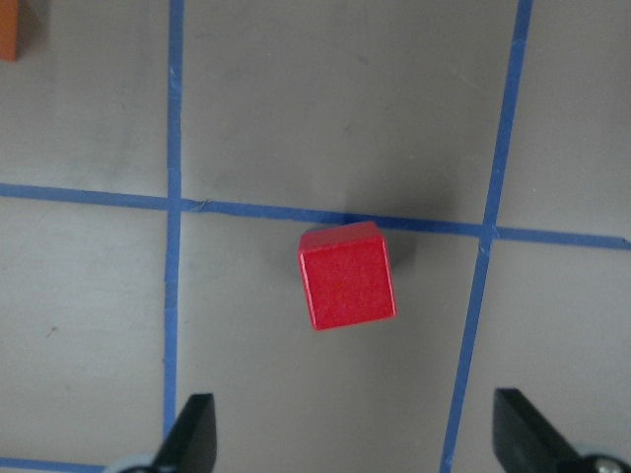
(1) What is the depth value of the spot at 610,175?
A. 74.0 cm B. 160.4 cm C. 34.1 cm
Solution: C
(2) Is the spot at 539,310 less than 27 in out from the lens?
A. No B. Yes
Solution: B
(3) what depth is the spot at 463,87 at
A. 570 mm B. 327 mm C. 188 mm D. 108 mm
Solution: B
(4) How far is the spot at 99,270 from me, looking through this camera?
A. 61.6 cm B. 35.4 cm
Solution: B
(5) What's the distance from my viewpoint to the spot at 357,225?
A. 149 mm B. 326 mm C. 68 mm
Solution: B
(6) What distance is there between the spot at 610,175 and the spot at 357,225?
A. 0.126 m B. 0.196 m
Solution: B
